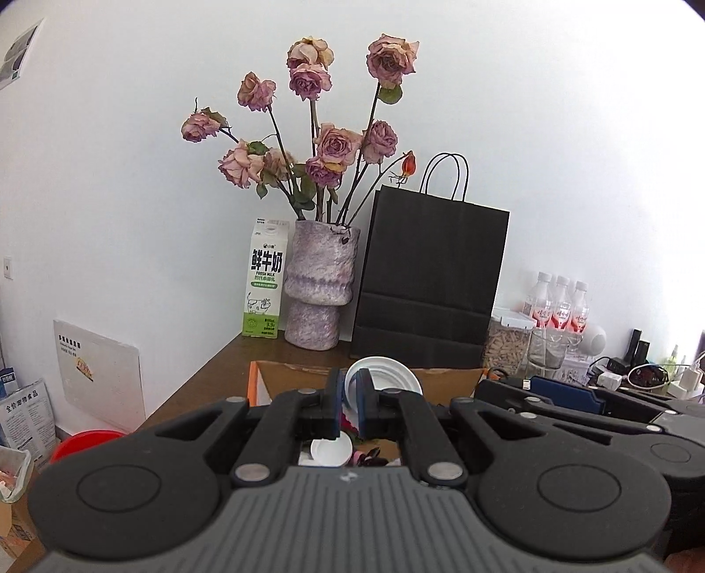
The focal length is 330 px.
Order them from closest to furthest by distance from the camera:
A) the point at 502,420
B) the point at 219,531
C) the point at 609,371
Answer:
the point at 219,531 → the point at 502,420 → the point at 609,371

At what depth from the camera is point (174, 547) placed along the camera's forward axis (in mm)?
34

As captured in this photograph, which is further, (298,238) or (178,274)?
(178,274)

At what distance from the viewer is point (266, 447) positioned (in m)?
0.067

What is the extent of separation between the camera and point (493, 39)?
578mm

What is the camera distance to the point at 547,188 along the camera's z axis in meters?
0.645

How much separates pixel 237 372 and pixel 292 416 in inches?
17.13

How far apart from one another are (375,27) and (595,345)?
3.080 ft

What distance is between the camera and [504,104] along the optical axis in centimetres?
61.3

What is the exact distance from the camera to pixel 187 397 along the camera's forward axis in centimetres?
38.0

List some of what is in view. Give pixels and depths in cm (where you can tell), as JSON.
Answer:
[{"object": "cardboard box", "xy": [291, 375], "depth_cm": 38.2}, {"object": "white cup", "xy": [332, 452], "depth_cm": 28.6}, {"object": "red basin", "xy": [84, 443]}]

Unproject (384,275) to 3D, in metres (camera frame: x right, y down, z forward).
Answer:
(0.062, -0.036, 0.596)

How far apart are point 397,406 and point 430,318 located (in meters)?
0.523

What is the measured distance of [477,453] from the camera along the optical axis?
70 millimetres

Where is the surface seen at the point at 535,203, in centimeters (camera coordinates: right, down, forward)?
(42.7, -21.2, 65.3)

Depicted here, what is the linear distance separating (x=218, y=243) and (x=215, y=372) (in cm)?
35.3

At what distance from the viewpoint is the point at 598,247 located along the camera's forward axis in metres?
0.660

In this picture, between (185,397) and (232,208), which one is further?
(232,208)
